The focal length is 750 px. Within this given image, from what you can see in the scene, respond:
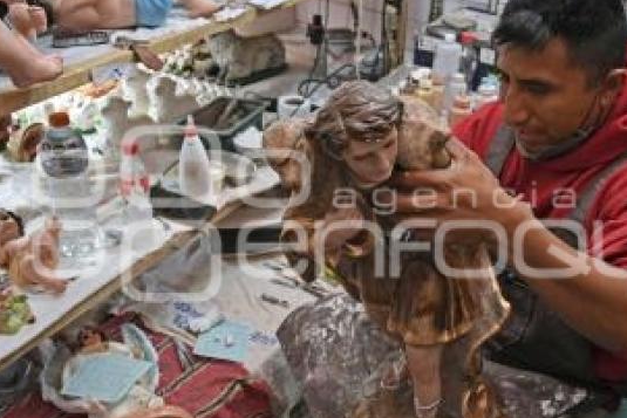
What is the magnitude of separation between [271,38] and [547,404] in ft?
6.82

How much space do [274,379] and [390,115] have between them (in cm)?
119

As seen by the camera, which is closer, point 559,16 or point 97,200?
point 559,16

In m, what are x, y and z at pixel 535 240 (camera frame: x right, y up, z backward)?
(0.30, -0.04, -0.98)

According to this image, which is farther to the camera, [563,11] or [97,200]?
[97,200]

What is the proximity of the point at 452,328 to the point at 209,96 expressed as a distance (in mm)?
1641

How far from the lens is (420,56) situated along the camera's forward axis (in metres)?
2.78

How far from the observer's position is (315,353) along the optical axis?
4.99 ft

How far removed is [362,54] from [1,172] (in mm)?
1587

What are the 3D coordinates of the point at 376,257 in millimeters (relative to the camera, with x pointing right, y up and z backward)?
(89, -67, -1044)

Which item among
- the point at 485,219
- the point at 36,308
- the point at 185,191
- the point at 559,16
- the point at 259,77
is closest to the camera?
the point at 485,219

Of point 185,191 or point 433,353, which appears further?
point 185,191

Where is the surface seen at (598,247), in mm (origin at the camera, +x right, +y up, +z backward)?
(452, -61, -1165)

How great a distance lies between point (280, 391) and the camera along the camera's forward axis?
1.94 metres

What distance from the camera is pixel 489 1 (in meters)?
3.12

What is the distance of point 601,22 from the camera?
3.88 ft

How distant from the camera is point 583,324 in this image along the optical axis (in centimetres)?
105

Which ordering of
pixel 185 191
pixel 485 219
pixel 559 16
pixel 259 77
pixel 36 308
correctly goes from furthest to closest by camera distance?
pixel 259 77, pixel 185 191, pixel 36 308, pixel 559 16, pixel 485 219

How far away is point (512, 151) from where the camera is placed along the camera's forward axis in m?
1.46

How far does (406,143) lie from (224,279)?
142 cm

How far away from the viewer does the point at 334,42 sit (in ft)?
10.5

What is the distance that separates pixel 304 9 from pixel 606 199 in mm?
2466

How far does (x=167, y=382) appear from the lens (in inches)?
73.7
